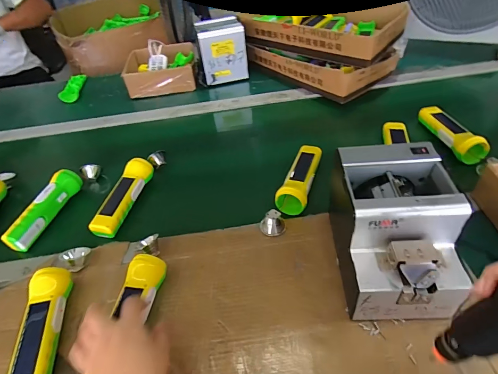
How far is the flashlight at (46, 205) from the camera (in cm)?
59.3
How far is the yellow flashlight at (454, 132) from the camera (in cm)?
63.6
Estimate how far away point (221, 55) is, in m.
0.859
